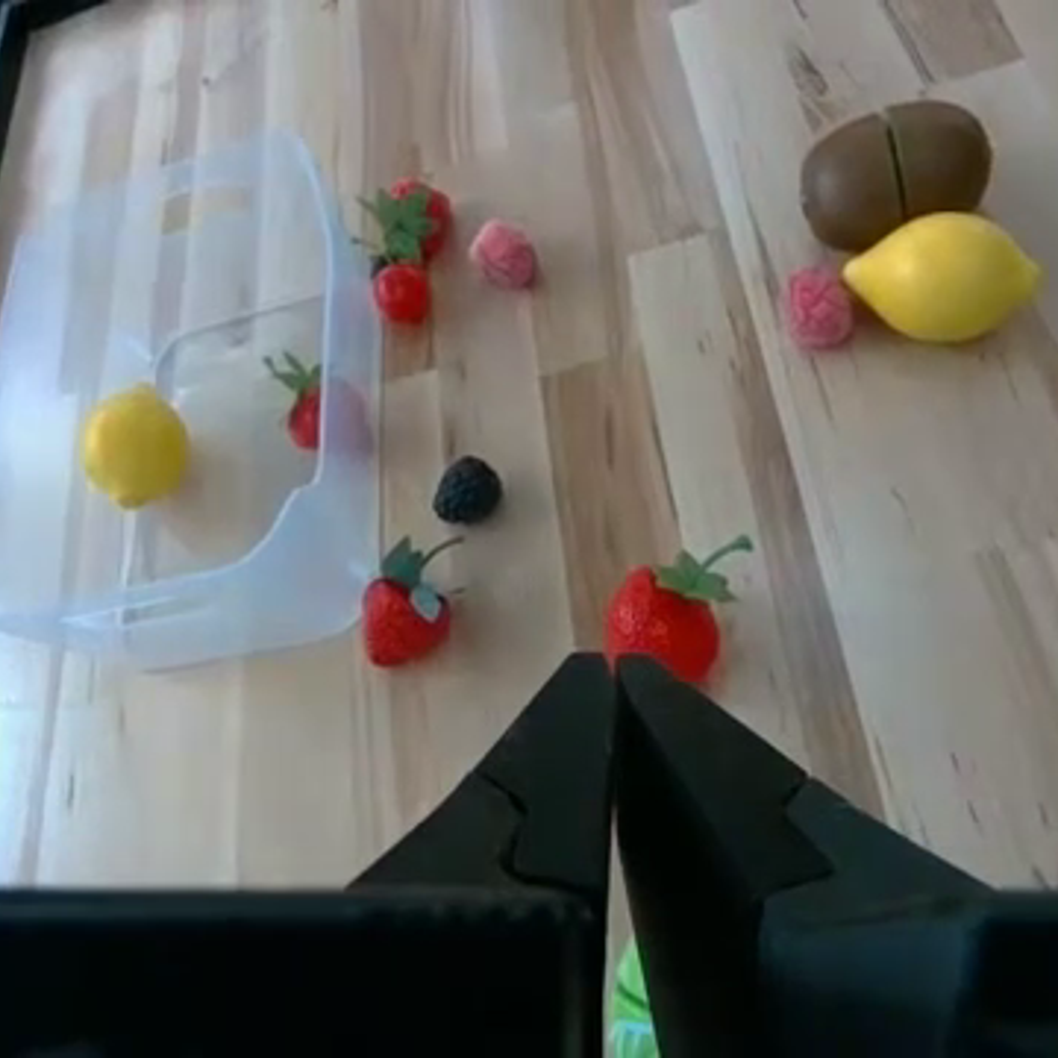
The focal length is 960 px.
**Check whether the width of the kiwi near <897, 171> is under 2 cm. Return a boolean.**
false

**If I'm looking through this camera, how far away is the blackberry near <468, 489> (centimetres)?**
35.0 cm

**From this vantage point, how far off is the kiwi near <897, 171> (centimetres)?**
32.8 cm

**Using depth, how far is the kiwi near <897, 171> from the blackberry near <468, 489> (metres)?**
0.187 m

